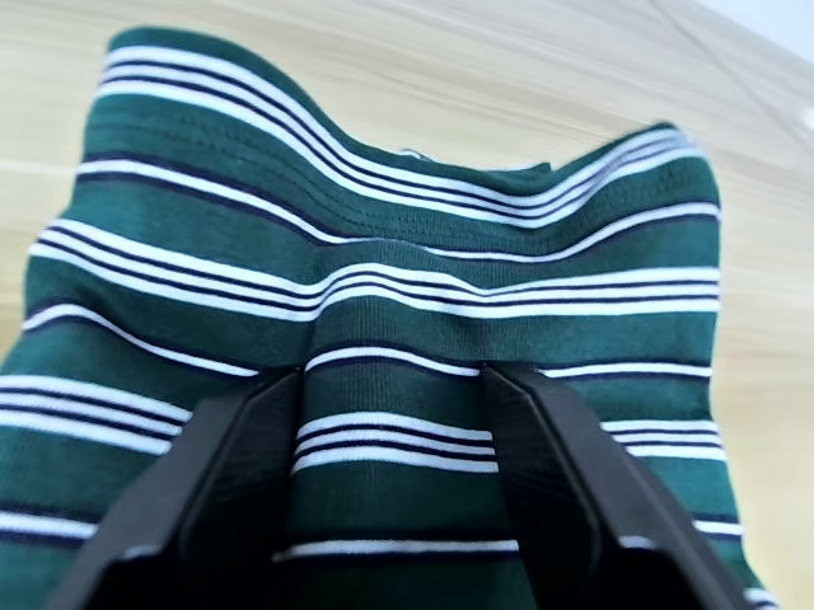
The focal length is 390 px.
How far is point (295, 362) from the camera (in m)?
0.095
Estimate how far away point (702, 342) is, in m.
0.101
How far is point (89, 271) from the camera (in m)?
0.085
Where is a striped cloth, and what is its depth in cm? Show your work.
Position in the image: (233, 240)
Endpoints: (26, 318), (714, 321)
Size in the image = sqrt((714 - 26)^2 + (321 - 318)^2) = 688 px
Physical size ≈ 16.2 cm
Depth = focal length * physical size / size in the image = 390 * 16.2 / 688 = 9.2 cm
